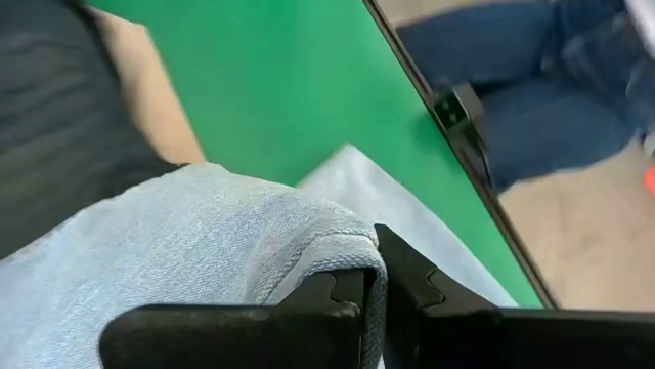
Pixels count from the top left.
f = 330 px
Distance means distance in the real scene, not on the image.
**Question:** Give me the direct distance from point (367, 33) to point (212, 123).
**Answer:** 24.3 centimeters

**Question:** Tell me the distance between point (135, 53) and point (403, 54).
**Answer:** 32.2 centimeters

**Question:** Verify: point (145, 162) has smaller depth from the camera than point (212, 123). Write 1 for yes and 0 for no.
**Answer:** 1

**Question:** Work out whether point (403, 54) or point (135, 53) is the more distant one.
**Answer:** point (403, 54)

**Question:** Can you estimate how far point (145, 162) is from point (320, 297)?
**Answer:** 26.3 centimeters

